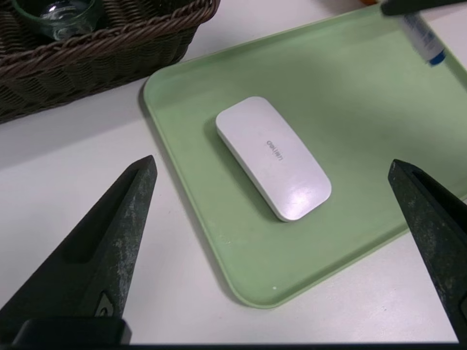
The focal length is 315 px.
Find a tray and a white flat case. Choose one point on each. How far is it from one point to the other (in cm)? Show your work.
Tray: pixel (374, 122), depth ≈ 36.0 cm
White flat case: pixel (272, 156), depth ≈ 29.4 cm
Gap across the image ≈ 13.1 cm
Depth gap = 36.0 − 29.4 = 6.6 cm
Straight-line distance = √(gap across the image² + depth gap²) = √(13.1² + 6.6²) = 14.7 cm
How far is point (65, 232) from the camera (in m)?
0.281
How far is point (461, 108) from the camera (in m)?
0.382
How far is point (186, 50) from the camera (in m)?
0.340
